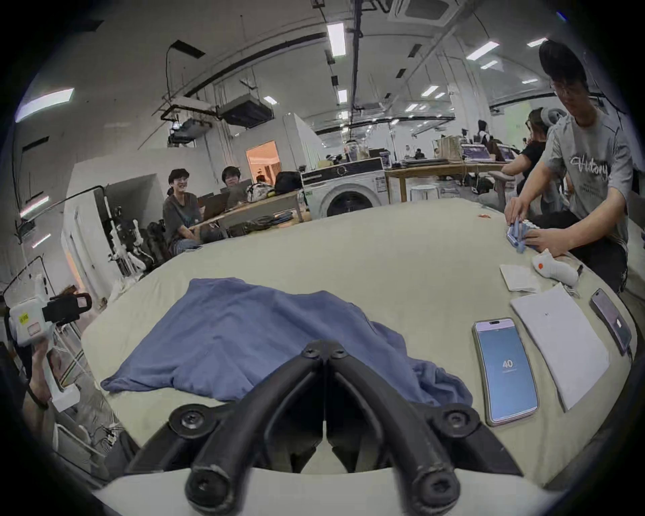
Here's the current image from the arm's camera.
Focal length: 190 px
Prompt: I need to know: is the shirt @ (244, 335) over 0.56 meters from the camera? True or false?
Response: False.

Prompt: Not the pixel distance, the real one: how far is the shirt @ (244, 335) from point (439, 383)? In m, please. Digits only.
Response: 0.31

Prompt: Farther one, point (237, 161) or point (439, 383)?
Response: point (237, 161)

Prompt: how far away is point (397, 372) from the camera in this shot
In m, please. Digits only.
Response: 0.18

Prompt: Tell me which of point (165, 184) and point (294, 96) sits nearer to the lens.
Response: point (165, 184)

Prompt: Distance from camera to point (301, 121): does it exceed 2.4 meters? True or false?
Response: True.

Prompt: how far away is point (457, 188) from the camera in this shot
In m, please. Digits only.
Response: 3.75

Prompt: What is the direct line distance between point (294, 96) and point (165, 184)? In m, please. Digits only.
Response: 5.78

